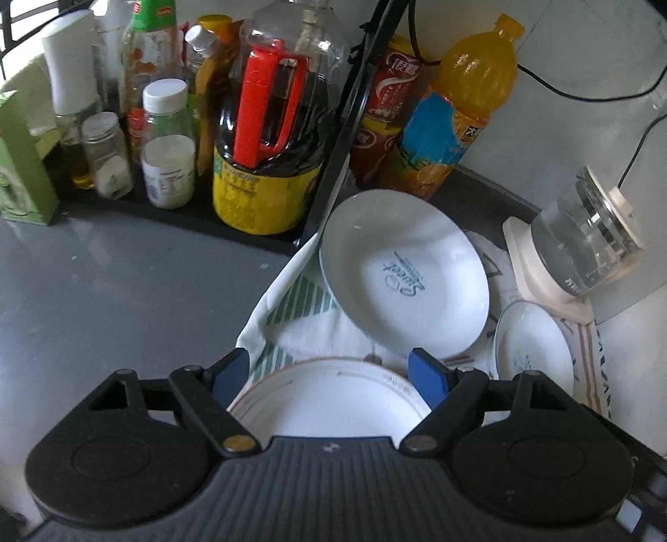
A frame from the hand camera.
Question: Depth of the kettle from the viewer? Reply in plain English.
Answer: Judging by eye, the kettle is 0.30 m from the camera.

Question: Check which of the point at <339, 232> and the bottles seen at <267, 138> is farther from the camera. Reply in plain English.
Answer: Of the point at <339, 232> and the bottles seen at <267, 138>, the more remote from the camera is the point at <339, 232>.

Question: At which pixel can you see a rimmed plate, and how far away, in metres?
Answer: <334, 400>, 0.24 m

